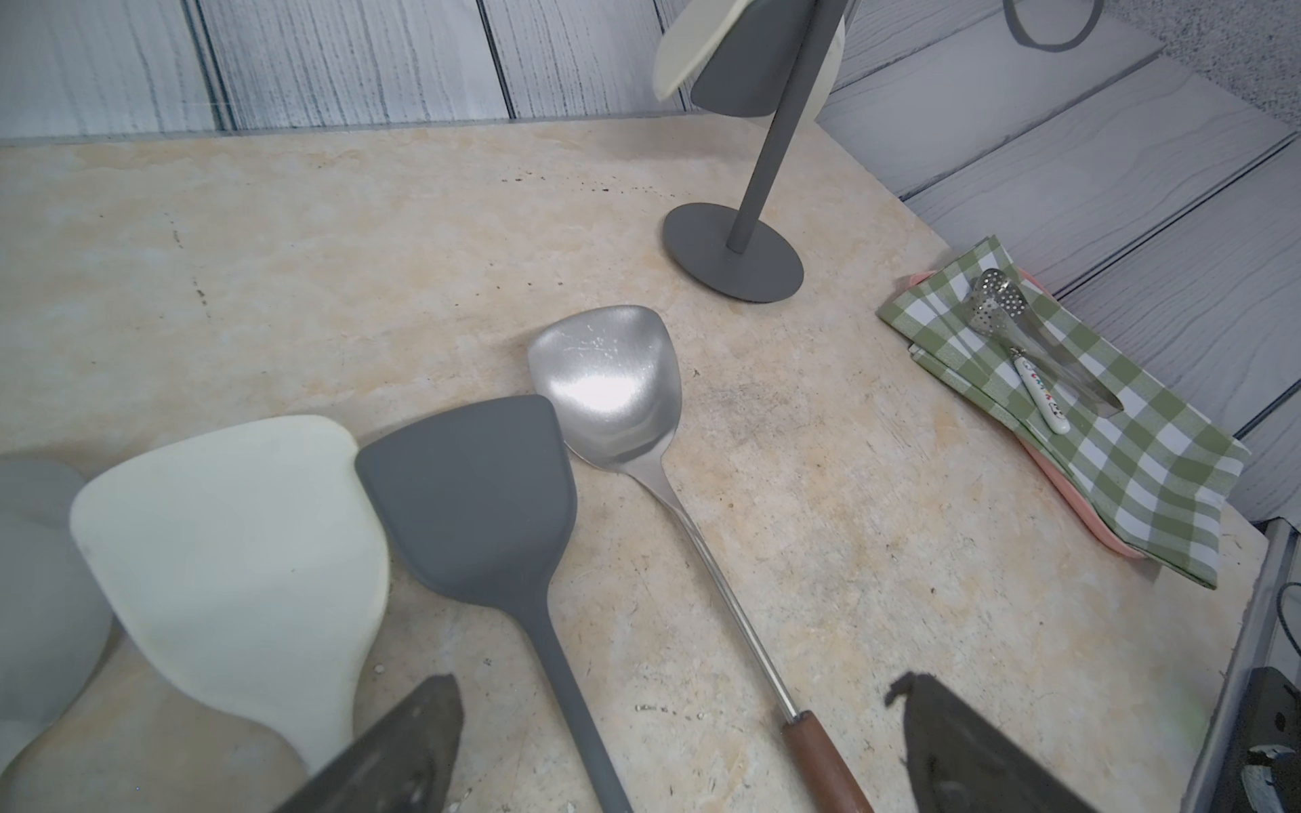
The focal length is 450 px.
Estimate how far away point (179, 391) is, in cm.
23.7
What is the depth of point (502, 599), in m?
0.218
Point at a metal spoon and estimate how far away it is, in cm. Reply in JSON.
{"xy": [603, 360], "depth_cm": 27.6}
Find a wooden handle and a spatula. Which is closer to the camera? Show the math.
Wooden handle: at (833, 786), depth ~ 21.2 cm
Spatula: at (228, 534), depth ~ 17.8 cm
Comparison: 17.8 < 21.2
Answer: spatula
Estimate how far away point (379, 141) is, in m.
0.376
